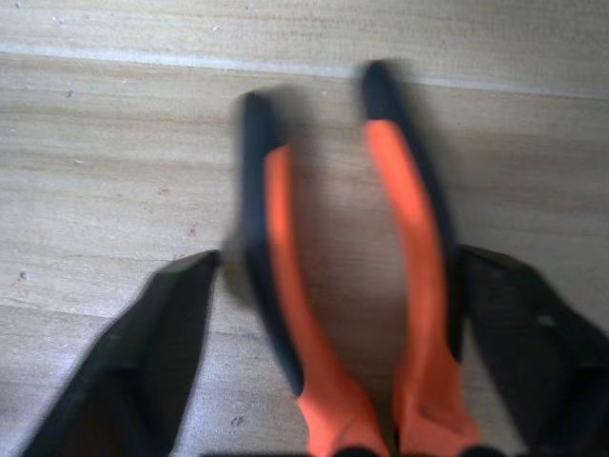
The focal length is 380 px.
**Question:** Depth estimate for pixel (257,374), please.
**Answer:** 10.6 cm

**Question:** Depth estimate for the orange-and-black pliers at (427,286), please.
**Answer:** 9.1 cm

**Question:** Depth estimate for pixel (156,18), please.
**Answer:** 11.9 cm

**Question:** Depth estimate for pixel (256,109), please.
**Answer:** 10.0 cm

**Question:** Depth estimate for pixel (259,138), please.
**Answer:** 9.7 cm

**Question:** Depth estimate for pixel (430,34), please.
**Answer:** 11.6 cm

